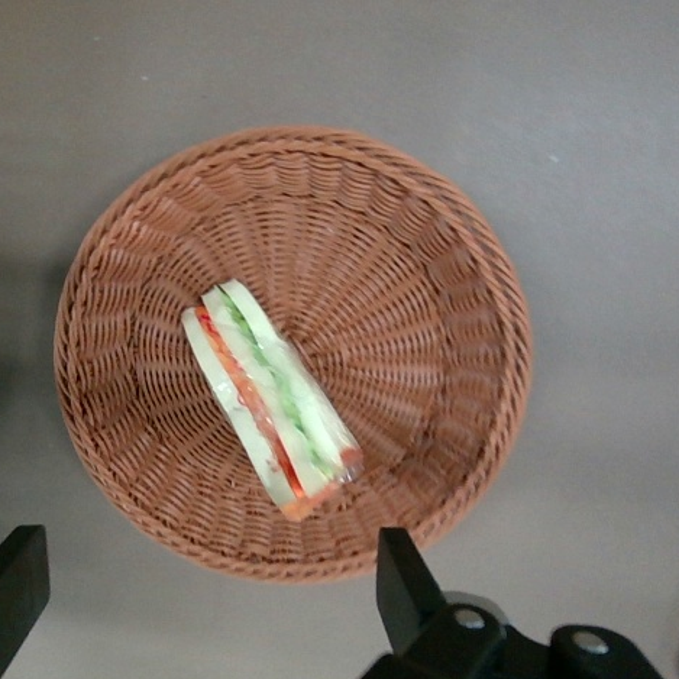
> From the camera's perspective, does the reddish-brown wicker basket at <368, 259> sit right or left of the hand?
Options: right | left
right
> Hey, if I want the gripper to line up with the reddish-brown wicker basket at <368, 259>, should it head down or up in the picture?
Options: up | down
up
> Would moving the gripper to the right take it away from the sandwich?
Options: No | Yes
No
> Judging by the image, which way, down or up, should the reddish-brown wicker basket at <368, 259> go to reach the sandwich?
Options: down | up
down
